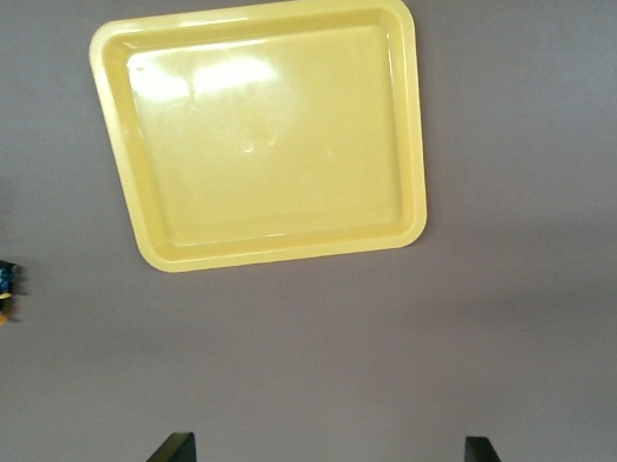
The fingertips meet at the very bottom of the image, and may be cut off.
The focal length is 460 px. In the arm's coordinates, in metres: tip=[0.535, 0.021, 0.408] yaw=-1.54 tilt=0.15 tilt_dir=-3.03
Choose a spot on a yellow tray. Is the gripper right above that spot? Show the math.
Yellow tray: pixel (137, 229)
Going straight down, the gripper lands at: (347, 241)
Offset right in the image: about -0.238 m
Offset up in the image: about 0.020 m
Image right, in the arm's axes = (cos(yaw), sin(yaw)) = (cos(-1.54), sin(-1.54)) = (0.031, -1.000)
Image up, in the arm's axes = (-sin(yaw), cos(yaw)) = (1.000, 0.031)
Move = offset right * image right + offset up * image up = -0.238 * (0.031, -1.000) + 0.020 * (1.000, 0.031) = (0.013, 0.239) m
Goal = tip + move = (0.535, 0.021) + (0.013, 0.239) = (0.548, 0.260) m
Distance to move = sqrt(0.013^2 + 0.239^2) = 0.239 m
Lined up (within 0.02 m)? 0.239 >= 0.02, so no
